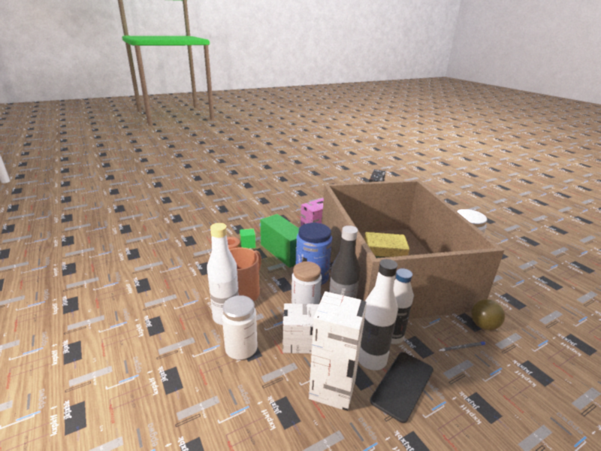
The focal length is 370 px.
i need the depth for the phone at pixel (402, 387)
[centimeters] Format: JSON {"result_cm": 69}
Tell me how far into the scene point (403, 210) sits, measured from the camera. [centimeters] Format: JSON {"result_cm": 118}
Let me know the depth of the jar at pixel (240, 327). [centimeters] Format: JSON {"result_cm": 70}
